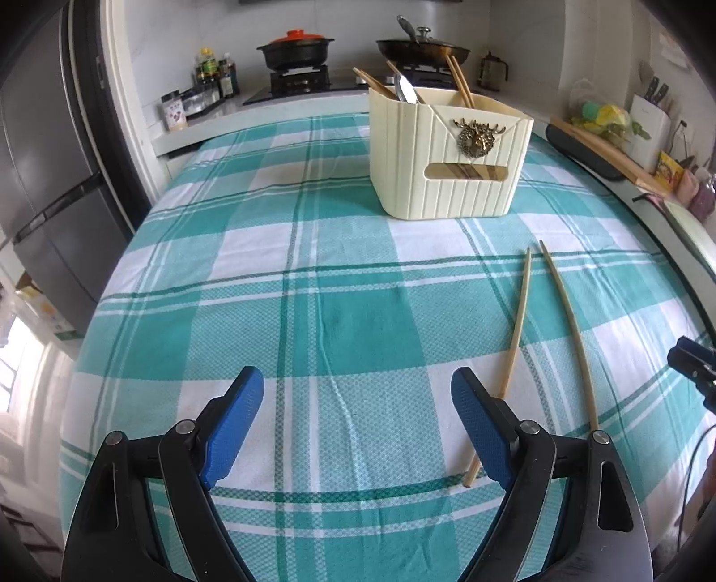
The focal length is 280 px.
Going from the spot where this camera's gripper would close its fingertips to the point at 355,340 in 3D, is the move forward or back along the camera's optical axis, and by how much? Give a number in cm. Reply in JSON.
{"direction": "forward", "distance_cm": 6.3}

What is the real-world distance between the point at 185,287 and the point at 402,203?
0.758ft

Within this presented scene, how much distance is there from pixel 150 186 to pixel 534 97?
1.315m

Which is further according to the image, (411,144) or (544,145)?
(544,145)

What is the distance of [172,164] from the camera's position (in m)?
0.571

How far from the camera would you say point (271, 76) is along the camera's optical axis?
0.630 metres

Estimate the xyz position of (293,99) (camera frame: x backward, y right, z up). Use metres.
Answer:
(-0.535, -0.151, 0.478)

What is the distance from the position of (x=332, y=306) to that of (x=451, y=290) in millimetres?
98

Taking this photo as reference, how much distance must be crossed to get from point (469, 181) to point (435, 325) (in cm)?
15.7

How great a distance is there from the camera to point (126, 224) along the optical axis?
0.592m

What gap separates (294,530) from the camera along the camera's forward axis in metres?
0.111

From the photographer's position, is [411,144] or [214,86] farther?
[214,86]

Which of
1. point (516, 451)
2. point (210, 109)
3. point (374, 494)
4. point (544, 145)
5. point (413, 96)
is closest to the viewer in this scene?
point (516, 451)

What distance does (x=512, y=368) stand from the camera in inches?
6.68

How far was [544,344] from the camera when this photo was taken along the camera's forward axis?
180 mm

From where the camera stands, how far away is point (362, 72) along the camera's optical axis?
24.6 centimetres

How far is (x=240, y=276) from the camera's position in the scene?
237 millimetres

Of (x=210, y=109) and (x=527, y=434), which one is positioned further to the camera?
(x=210, y=109)

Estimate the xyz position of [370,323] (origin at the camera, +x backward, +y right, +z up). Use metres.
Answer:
(-0.202, 0.011, -0.020)

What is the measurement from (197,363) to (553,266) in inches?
13.28

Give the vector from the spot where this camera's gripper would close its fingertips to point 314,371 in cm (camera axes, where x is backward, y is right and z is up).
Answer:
(-4.8, -2.7, -1.5)

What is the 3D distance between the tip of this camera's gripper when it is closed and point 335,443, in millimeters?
56

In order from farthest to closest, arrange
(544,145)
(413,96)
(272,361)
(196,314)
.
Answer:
(544,145), (413,96), (196,314), (272,361)

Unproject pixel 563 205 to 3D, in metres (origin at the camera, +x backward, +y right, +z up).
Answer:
(-0.316, 0.315, 0.139)

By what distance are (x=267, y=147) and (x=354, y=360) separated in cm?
46.2

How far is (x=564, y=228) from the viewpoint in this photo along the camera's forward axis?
0.279 m

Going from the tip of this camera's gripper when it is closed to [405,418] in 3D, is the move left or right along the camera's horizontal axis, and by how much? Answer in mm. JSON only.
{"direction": "right", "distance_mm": 31}
